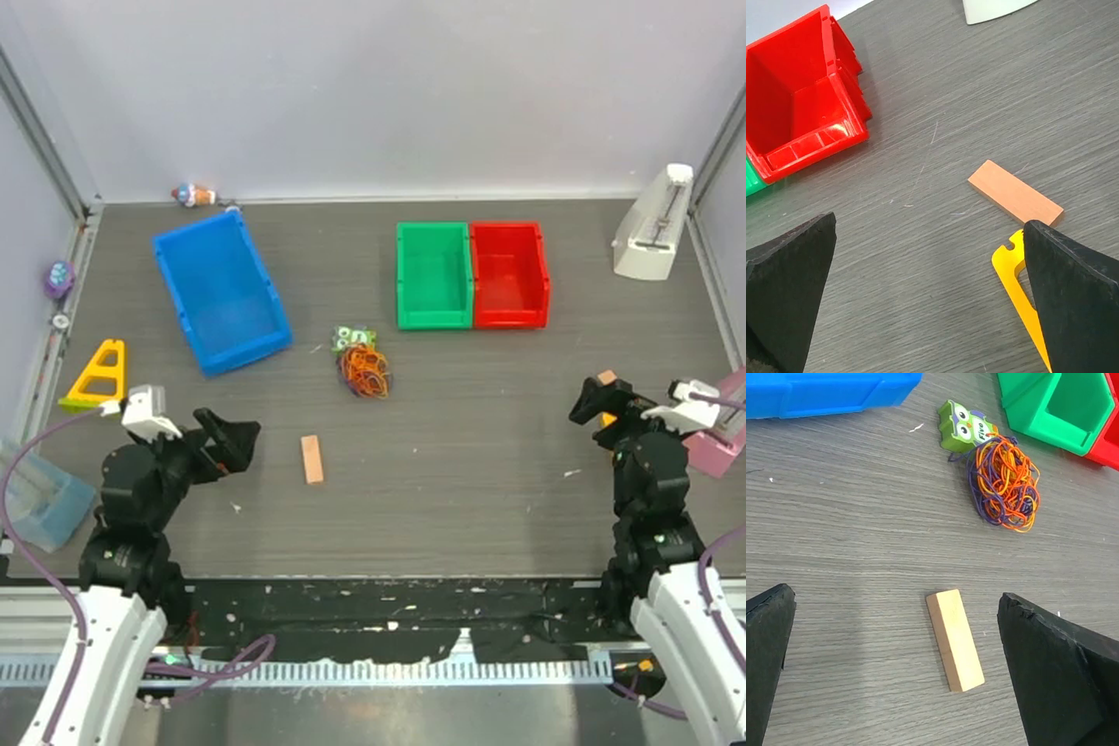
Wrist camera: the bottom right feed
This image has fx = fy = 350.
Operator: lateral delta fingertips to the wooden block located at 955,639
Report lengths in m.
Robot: 0.044 meters to the right
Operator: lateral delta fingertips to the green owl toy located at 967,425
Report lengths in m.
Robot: 0.070 meters to the right
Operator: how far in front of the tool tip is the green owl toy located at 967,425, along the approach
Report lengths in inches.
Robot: 9.5 inches
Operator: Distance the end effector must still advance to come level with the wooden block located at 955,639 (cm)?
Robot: 3.7 centimeters
